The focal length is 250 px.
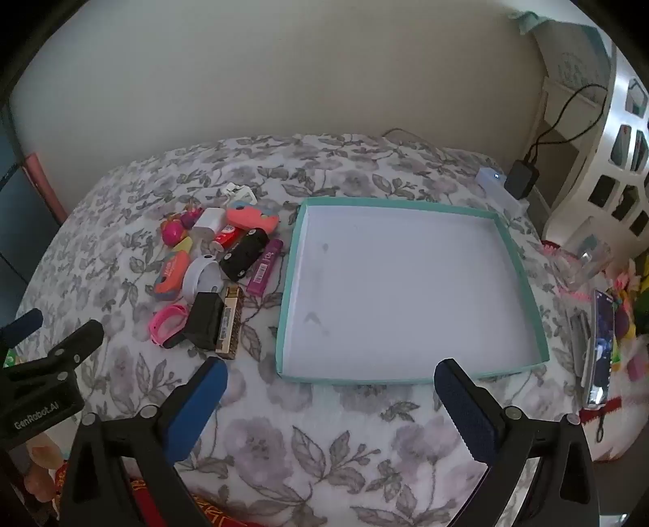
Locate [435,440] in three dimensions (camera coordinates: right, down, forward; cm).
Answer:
(10.1, 14.6, 18.7)

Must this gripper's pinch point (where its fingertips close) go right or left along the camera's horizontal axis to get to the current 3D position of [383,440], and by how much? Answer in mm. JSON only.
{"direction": "right", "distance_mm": 48}

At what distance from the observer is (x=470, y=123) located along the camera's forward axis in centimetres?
43.3

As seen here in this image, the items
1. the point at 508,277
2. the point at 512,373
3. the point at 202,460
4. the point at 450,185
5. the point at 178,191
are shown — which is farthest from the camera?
the point at 178,191

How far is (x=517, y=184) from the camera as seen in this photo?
31.5cm

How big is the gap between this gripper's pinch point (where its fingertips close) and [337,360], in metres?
0.11

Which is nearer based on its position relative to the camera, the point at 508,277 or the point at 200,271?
the point at 200,271

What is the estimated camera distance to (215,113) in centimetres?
49.4

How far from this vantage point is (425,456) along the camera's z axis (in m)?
0.18

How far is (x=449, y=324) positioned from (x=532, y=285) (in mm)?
167

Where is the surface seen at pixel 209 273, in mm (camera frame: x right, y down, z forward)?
(-142, -15, 273)

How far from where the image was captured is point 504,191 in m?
0.34

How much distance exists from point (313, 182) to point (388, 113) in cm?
28.7

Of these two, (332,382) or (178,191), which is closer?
(332,382)

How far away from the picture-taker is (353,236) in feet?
1.05

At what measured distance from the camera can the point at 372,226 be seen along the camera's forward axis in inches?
12.95

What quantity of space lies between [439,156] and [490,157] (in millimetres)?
163

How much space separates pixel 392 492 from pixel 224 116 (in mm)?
792

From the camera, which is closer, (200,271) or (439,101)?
(200,271)

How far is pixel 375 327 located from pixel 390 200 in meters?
0.18

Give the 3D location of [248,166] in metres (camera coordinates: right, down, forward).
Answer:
(-0.158, -0.234, 0.434)

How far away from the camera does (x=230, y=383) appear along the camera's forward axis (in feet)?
0.74

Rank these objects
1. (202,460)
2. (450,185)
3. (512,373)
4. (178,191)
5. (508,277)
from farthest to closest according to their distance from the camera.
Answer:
(178,191)
(450,185)
(508,277)
(512,373)
(202,460)

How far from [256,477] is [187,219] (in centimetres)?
35.9

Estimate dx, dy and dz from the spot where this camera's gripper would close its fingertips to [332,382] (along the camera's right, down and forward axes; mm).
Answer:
(2, 49, 79)

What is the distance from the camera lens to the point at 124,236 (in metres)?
0.35

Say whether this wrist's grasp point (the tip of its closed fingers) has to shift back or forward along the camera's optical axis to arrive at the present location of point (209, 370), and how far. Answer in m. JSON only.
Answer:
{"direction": "back", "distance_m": 0.042}
